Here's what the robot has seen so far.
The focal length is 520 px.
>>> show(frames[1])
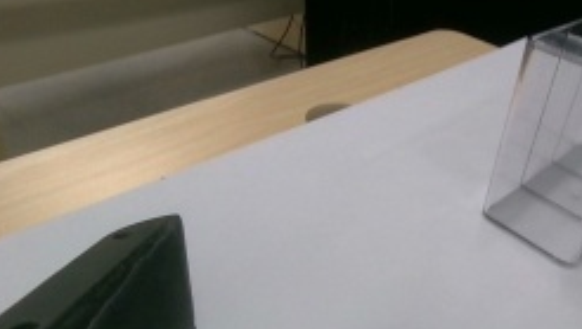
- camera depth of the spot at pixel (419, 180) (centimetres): 30.0
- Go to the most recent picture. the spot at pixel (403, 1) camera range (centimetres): 131.8
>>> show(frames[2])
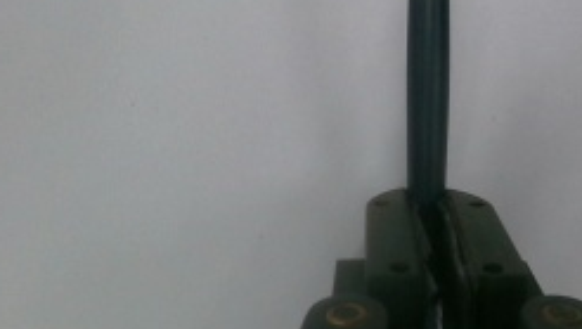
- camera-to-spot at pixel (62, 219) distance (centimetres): 12.7
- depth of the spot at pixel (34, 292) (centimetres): 12.6
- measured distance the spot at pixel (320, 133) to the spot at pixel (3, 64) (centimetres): 7.4
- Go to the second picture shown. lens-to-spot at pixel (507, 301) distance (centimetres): 6.6
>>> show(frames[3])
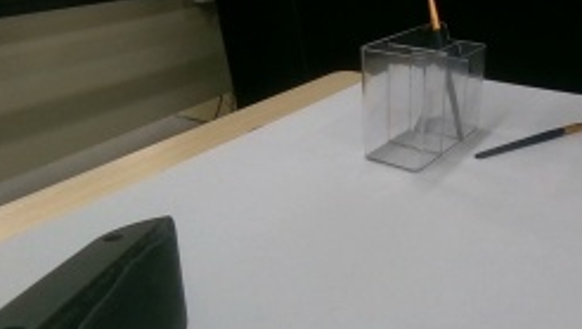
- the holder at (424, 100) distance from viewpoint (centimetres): 41.1
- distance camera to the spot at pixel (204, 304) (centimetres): 31.0
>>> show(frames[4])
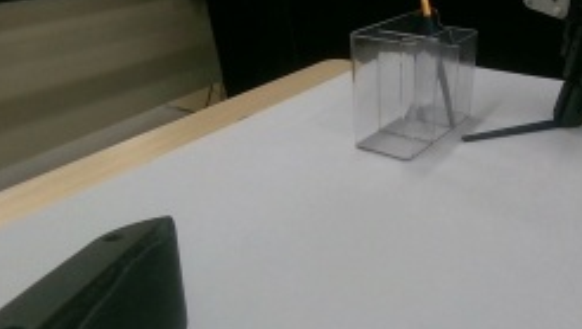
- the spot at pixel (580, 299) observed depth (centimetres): 26.2
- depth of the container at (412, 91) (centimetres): 40.4
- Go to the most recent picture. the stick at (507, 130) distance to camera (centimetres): 45.6
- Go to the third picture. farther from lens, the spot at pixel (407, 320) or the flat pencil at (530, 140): flat pencil at (530, 140)
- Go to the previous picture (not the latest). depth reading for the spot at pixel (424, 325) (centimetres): 27.0
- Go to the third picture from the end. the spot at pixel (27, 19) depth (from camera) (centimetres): 13.2
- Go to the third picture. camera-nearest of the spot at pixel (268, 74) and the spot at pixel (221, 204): spot at pixel (221, 204)
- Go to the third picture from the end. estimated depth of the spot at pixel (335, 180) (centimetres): 12.2
